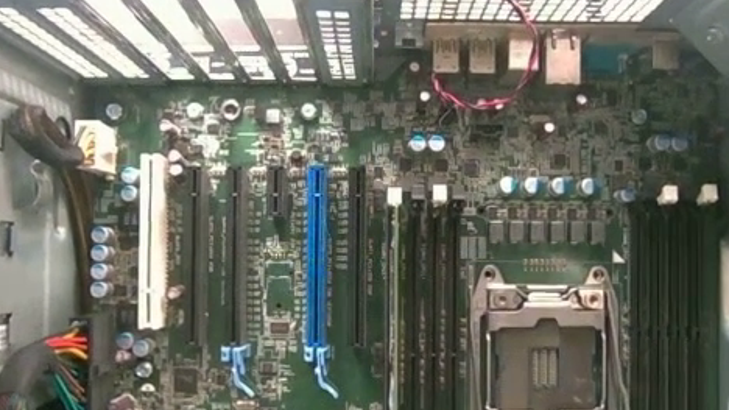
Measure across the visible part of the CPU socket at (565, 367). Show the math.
Actual size: about 7.7 cm
Edges: (471, 367), (619, 367)
Size in the image = 619 - 471 = 148 px
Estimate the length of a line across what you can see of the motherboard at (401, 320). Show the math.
Actual size: about 30.8 cm
Edges: (119, 326), (714, 315)
Size in the image = sqrt((714 - 119)^2 + (326 - 315)^2) = 595 px
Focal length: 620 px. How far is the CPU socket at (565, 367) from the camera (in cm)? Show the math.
Depth = focal length * actual size / size in the image = 620 * 7.7 / 148 = 32.3 cm
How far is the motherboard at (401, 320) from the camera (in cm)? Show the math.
Depth = focal length * actual size / size in the image = 620 * 30.8 / 595 = 32.1 cm
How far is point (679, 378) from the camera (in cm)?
31.5
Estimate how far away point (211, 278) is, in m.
0.316
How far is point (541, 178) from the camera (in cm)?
31.9
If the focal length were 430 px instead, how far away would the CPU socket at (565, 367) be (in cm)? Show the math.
Depth = focal length * actual size / size in the image = 430 * 7.7 / 148 = 22.4 cm
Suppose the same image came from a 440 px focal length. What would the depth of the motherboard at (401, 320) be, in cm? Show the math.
Depth = focal length * actual size / size in the image = 440 * 30.8 / 595 = 22.8 cm
